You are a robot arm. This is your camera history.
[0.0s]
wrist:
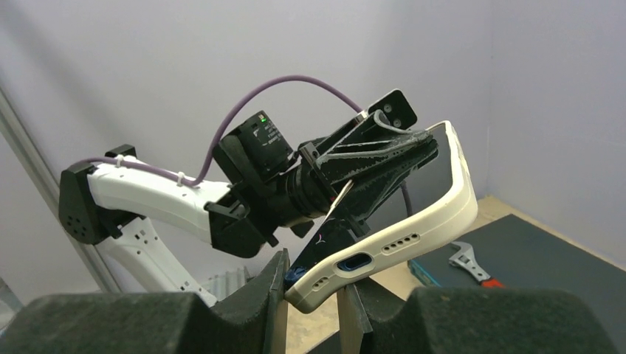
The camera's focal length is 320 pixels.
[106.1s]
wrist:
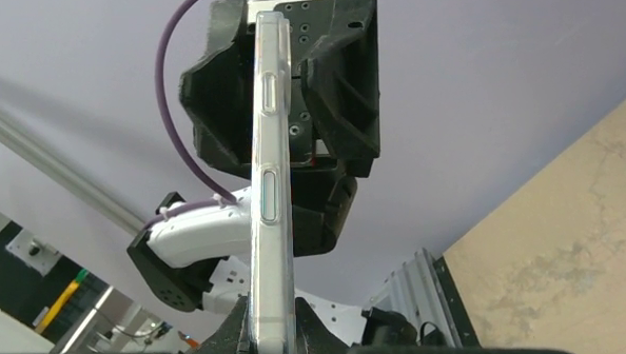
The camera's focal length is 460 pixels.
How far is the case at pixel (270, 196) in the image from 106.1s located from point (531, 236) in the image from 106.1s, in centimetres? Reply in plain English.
The straight-line distance between the case at pixel (270, 196) in the image from 106.1s and point (531, 236) in the image from 106.1s is 63.9 cm.
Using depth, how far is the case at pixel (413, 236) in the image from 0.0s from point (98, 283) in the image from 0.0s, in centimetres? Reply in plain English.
The 3D distance between the case at pixel (413, 236) in the image from 0.0s and point (98, 283) in the image from 0.0s comes to 86.1 cm.
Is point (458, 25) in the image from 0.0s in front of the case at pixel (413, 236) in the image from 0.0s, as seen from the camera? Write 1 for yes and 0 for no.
0
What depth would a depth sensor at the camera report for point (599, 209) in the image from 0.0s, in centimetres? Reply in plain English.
Measured from the camera, point (599, 209) in the image from 0.0s is 64.0 cm away.
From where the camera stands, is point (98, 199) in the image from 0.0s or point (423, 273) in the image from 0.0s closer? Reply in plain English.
From the camera's viewpoint, the closer of point (98, 199) in the image from 0.0s and point (423, 273) in the image from 0.0s is point (98, 199) in the image from 0.0s.
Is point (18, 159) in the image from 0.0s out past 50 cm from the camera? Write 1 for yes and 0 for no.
1
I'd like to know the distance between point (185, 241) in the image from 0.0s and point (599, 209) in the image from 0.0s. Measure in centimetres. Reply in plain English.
The distance separating point (185, 241) in the image from 0.0s and point (599, 209) in the image from 0.0s is roughly 91.3 cm.
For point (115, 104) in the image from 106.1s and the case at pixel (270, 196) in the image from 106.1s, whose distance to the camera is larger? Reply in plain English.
Comparing point (115, 104) in the image from 106.1s with the case at pixel (270, 196) in the image from 106.1s, the object at greater depth is point (115, 104) in the image from 106.1s.
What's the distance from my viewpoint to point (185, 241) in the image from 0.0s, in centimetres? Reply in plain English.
Point (185, 241) in the image from 0.0s sits 78.4 cm from the camera.
